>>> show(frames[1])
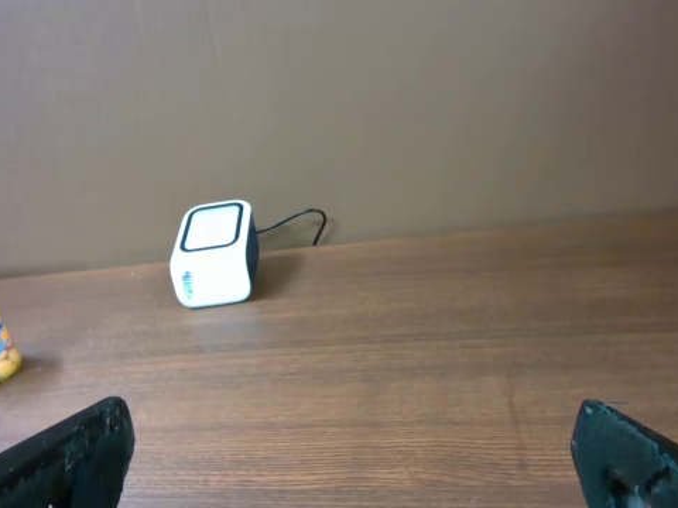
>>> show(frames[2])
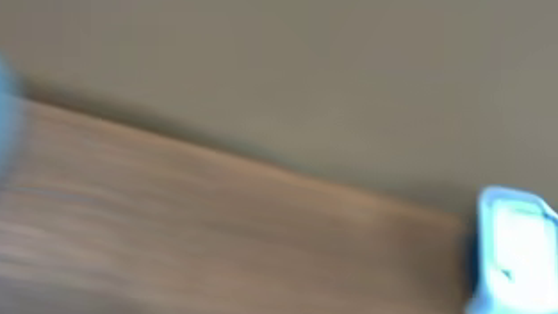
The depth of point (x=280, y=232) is 59 cm.
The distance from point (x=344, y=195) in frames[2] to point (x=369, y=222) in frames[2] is 4 cm.
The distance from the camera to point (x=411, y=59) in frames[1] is 54 cm.
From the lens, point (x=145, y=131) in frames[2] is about 64 cm away.
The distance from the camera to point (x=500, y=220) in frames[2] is 56 cm.
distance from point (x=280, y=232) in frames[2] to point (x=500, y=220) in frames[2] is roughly 22 cm
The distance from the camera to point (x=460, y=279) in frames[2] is 61 cm.
